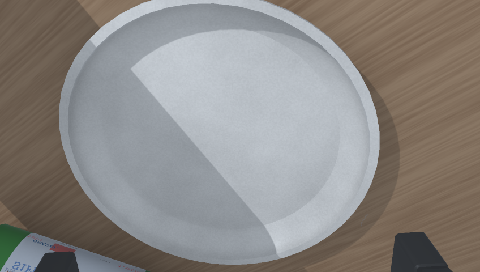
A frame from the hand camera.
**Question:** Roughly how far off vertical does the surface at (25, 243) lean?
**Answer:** ~15 degrees.

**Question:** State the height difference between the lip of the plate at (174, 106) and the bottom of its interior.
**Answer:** ~0.4 inches.

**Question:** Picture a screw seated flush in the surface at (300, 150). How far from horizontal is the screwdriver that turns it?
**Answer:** ~90 degrees.

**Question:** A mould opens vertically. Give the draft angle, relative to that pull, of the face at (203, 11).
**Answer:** ~59 degrees.

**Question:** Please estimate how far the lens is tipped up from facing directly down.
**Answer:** ~33 degrees.

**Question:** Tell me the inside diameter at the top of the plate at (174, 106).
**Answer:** ~5.0 inches.

